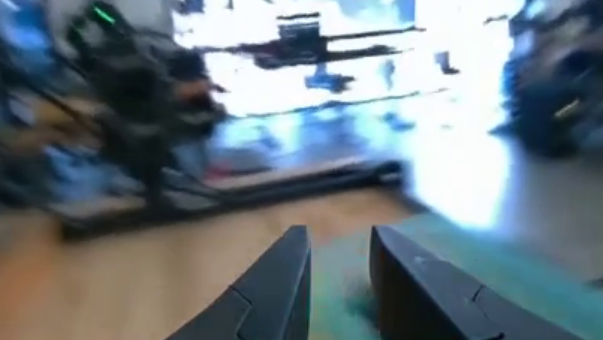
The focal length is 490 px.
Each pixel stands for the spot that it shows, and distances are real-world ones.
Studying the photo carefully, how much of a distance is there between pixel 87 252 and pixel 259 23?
104.41 inches

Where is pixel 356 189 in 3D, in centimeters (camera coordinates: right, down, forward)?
(8.8, 3.1, 78.0)

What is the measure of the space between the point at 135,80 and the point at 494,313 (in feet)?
1.882

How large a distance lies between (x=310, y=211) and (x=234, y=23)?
259.6 cm

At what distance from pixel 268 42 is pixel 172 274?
273.6 cm

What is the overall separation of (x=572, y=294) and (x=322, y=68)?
293.9 cm

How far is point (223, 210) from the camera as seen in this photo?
77.1 centimetres

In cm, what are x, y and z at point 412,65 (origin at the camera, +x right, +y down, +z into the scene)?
(77.4, -73.5, 341.4)

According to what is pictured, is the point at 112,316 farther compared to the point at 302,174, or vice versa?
the point at 302,174

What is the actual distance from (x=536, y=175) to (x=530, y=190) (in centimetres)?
24.7

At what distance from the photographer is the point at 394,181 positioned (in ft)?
2.600

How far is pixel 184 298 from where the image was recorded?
1.769 ft

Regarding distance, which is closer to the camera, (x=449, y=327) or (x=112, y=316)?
(x=449, y=327)

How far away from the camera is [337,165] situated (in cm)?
84.6

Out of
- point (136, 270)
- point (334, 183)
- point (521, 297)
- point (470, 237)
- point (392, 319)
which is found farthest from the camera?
point (334, 183)

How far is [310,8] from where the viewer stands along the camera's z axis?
125.61 inches

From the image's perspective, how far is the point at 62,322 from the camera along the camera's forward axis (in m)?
0.526

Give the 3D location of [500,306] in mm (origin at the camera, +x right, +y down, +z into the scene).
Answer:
(29, 20, 70)

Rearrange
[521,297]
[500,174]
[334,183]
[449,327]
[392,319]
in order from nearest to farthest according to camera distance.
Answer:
[449,327]
[392,319]
[521,297]
[334,183]
[500,174]

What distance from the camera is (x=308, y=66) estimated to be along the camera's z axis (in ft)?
10.677

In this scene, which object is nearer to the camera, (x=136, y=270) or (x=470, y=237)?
(x=470, y=237)

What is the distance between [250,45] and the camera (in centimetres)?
313.5

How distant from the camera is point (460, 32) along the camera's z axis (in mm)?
3432
